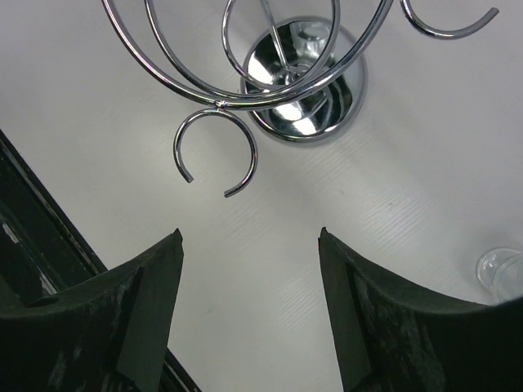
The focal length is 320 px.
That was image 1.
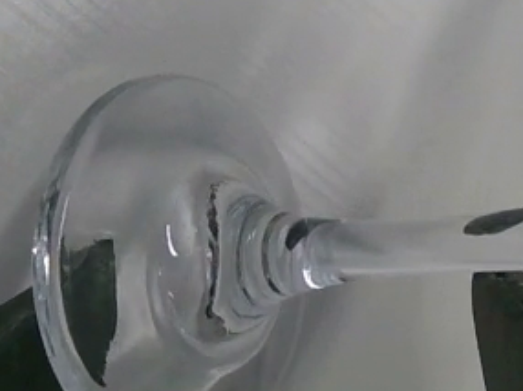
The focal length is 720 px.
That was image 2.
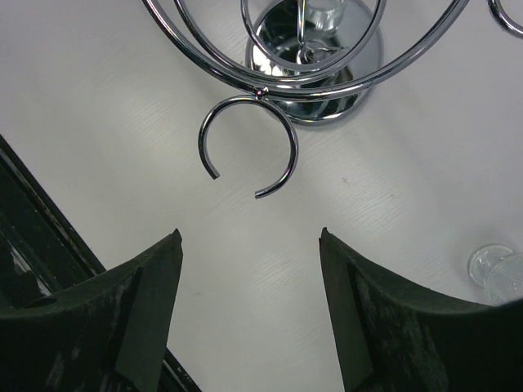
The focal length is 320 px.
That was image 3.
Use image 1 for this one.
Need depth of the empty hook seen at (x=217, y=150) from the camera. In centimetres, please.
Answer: 40.9 centimetres
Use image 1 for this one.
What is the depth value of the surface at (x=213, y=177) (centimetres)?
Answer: 41.3 centimetres
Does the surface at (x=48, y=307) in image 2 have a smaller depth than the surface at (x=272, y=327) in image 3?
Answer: yes
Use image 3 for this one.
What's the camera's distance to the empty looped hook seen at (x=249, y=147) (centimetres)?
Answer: 37.7 centimetres
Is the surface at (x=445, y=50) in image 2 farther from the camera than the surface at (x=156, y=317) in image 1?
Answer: yes
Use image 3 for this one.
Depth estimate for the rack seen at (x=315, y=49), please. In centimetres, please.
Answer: 32.8 centimetres
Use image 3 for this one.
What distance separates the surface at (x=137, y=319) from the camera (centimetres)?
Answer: 9.5 centimetres
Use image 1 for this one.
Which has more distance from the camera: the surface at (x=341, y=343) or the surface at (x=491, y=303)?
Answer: the surface at (x=491, y=303)
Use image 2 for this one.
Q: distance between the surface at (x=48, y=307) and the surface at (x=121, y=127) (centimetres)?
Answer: 4.5 centimetres
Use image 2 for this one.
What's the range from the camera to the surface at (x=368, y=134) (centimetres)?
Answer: 18.2 centimetres
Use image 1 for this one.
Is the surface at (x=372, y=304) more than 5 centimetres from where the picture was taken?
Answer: yes
